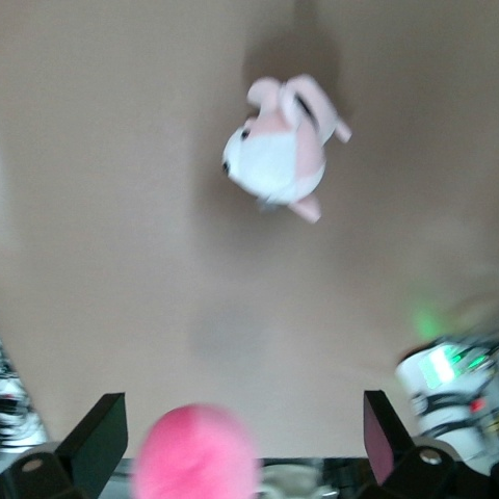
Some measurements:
Prompt: what is distance of the pink toy located at (274, 155) to the camera
Roughly is fine.
Response: roughly 0.43 m

Prompt: The pink toy located at (274, 155), relative to the gripper: left side or right side?
Response: right

